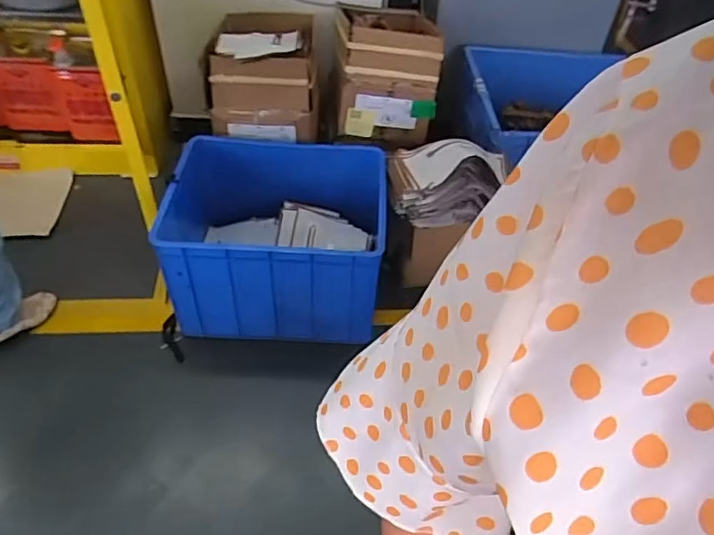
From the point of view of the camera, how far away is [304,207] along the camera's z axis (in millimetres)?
1722

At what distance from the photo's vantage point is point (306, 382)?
1597 mm

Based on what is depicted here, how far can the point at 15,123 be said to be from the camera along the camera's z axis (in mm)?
1969

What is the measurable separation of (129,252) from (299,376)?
730mm

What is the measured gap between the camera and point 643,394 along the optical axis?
18.1 centimetres

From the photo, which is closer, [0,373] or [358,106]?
[0,373]

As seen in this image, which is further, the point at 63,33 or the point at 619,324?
the point at 63,33

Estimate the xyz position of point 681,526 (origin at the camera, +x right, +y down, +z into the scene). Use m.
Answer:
(0.111, 0.088, 0.184)

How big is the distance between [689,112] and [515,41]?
1993mm

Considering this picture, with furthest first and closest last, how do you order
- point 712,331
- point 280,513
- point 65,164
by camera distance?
point 65,164
point 280,513
point 712,331

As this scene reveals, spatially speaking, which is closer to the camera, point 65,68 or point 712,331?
point 712,331

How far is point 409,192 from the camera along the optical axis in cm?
149.0

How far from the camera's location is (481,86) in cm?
180.9

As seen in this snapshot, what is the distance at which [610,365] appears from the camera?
178 millimetres

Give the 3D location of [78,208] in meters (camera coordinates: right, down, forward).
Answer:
(-0.985, -0.210, 1.992)

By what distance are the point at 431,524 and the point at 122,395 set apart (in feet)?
4.451

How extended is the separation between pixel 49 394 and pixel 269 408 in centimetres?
56.9

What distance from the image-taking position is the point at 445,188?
56.68 inches

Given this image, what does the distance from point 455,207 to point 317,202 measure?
473 mm

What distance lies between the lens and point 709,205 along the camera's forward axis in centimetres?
16.5

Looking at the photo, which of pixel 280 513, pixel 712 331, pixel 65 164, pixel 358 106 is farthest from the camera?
pixel 65 164

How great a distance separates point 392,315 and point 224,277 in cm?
51.7

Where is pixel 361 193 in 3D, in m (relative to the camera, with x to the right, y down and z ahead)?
(0.014, -0.230, 1.701)
